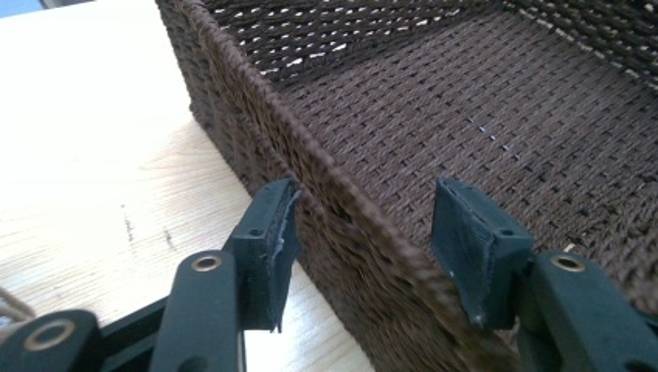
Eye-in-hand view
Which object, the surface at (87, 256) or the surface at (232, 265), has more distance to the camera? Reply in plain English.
Of the surface at (87, 256) and the surface at (232, 265), the one farther from the camera is the surface at (87, 256).
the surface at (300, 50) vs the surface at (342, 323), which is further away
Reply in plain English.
Between the surface at (300, 50) and the surface at (342, 323), the greater distance from the camera belongs to the surface at (300, 50).
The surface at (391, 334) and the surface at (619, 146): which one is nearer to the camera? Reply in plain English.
Of the surface at (391, 334) and the surface at (619, 146), the lower depth value goes to the surface at (391, 334).
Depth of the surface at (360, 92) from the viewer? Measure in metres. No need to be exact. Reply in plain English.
The camera sees the surface at (360, 92) at a depth of 0.29 metres.
